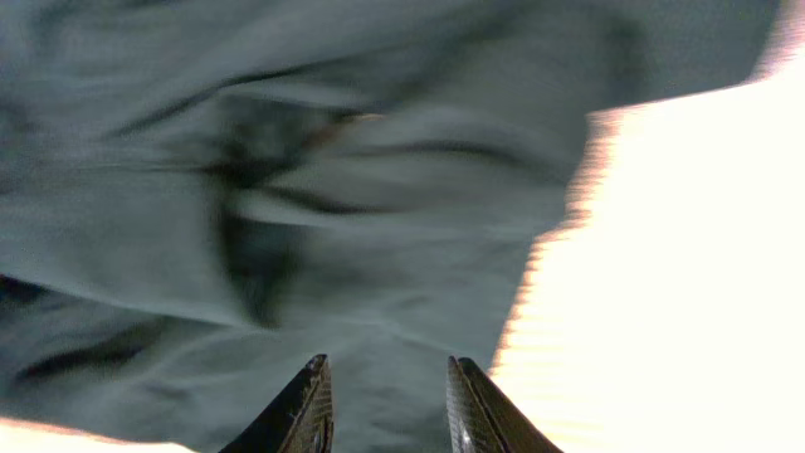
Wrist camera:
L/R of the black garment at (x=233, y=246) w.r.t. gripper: left
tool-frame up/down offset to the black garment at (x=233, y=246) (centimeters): down 3
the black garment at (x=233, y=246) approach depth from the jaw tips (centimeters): 12
